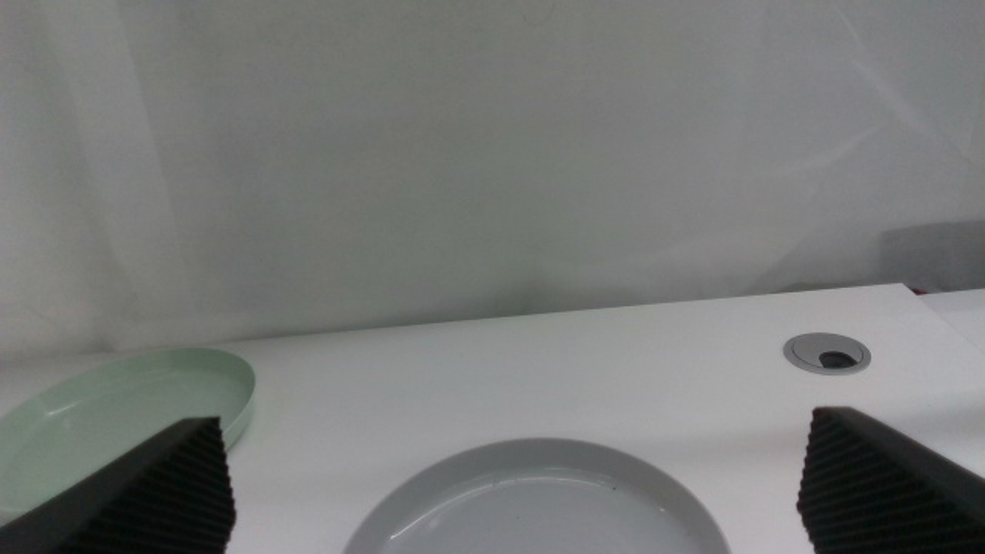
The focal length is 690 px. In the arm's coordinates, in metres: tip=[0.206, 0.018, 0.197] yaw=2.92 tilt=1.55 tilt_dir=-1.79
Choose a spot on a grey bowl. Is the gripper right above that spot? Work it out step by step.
Grey bowl: pixel (530, 500)
Spot straight below the gripper: below the picture
Gap right in the picture ≈ -0.002 m
Gap up in the picture ≈ 0.214 m
Picture right, in the arm's axes = (cos(yaw), sin(yaw)) = (cos(2.92), sin(2.92)) = (-0.976, 0.220)
Picture up, in the arm's axes = (-sin(yaw), cos(yaw)) = (-0.220, -0.976)
Move = gap right × picture right + gap up × picture up = -0.002 × (-0.976, 0.220) + 0.214 × (-0.220, -0.976) = (-0.045, -0.209) m
New position = tip + move = (0.206, 0.018) + (-0.045, -0.209) = (0.161, -0.191) m
Length of the move = √((-0.045)² + (-0.209)²) = 0.214 m
Lined up (within 0.02 m)? 0.214 ≥ 0.02, so no
